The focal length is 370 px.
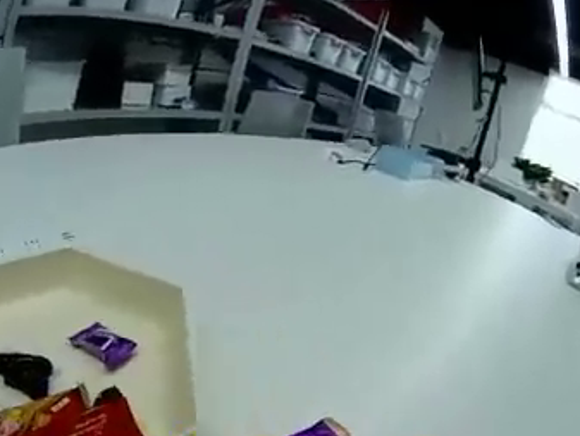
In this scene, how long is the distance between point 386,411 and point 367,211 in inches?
17.82

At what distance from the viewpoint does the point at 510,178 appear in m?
3.066

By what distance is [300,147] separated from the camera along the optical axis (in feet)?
3.988

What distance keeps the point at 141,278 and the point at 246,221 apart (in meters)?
0.235

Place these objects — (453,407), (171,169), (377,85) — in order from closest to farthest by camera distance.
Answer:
(453,407) < (171,169) < (377,85)

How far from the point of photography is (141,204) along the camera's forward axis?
1.479ft

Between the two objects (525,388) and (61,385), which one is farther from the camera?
(525,388)

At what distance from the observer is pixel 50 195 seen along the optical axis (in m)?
0.428

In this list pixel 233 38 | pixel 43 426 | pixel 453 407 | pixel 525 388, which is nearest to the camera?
pixel 43 426

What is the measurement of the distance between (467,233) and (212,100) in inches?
96.42

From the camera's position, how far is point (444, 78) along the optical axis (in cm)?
469.6

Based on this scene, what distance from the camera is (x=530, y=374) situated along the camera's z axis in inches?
10.02

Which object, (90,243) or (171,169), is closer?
(90,243)

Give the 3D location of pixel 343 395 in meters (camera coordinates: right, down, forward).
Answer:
(0.032, 0.112, 0.210)

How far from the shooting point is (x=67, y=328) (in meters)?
0.204

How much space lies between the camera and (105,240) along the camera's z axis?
34.0cm

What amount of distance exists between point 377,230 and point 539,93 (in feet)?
17.317

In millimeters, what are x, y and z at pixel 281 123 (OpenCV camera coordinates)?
(-69, -642, 2414)

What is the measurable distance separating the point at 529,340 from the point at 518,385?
9.8cm

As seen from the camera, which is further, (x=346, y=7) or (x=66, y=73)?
(x=346, y=7)

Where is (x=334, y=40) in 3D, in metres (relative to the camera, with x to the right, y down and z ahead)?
(0.319, -1.501, 2.785)

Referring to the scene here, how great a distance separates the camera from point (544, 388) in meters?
0.237

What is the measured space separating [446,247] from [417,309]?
9.73 inches
